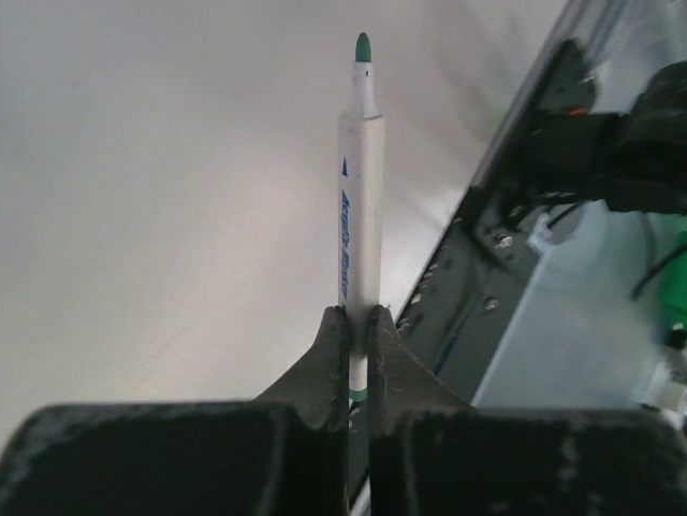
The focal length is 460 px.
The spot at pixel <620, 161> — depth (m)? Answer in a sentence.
It's roughly 0.292m from the lens.
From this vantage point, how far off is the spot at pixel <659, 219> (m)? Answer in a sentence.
It's 0.560m away.
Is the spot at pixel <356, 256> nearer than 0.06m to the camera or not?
nope
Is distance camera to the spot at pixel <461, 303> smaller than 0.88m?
yep
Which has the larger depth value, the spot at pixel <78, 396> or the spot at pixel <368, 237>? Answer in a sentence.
The spot at pixel <78, 396> lies farther out.
